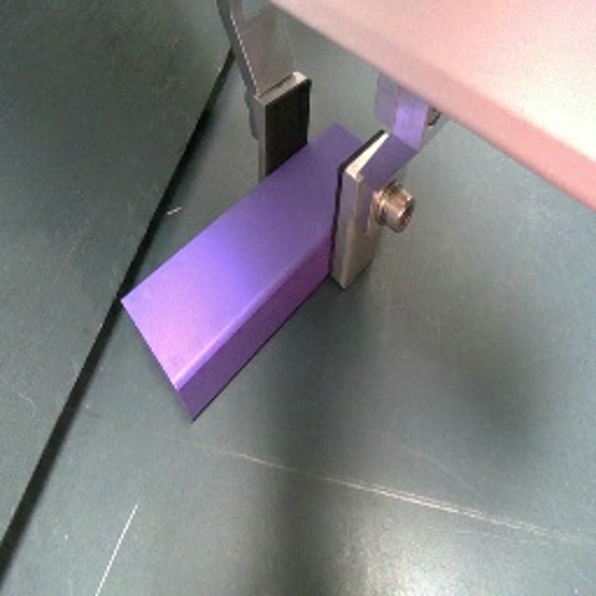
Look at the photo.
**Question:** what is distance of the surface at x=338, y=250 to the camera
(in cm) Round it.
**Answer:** Close to 15 cm.

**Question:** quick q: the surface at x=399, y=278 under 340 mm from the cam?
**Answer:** yes

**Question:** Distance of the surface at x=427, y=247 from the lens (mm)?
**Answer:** I'd estimate 149 mm.

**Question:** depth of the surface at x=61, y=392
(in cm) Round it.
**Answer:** The camera is 11 cm from the surface at x=61, y=392.

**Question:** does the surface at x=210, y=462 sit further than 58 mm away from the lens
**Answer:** yes

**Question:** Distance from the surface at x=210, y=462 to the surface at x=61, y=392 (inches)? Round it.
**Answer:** About 2 in apart.

